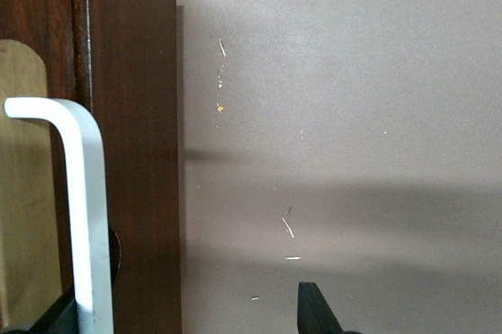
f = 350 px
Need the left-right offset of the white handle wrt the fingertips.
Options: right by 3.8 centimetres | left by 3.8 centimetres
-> left by 3.8 centimetres
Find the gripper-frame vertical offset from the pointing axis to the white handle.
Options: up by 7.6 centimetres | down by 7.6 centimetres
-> up by 7.6 centimetres
